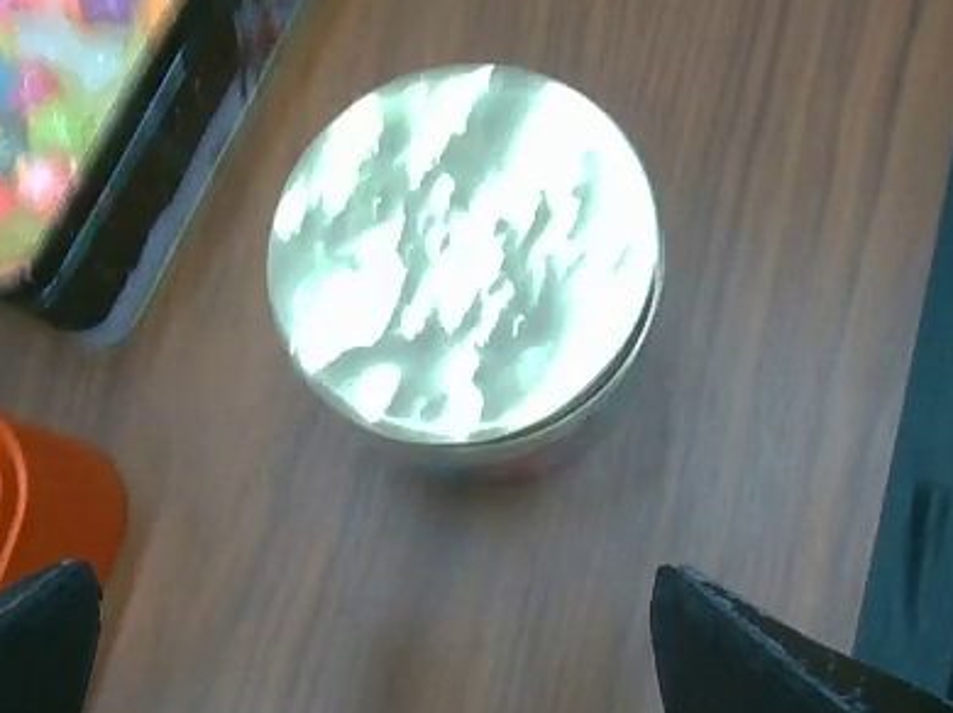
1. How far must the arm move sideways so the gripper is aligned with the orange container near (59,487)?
Left 8.4 cm
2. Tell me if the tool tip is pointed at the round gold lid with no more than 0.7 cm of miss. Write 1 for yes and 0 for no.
0
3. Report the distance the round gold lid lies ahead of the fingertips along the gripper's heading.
8.8 cm
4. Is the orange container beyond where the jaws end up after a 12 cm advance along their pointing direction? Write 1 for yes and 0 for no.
0
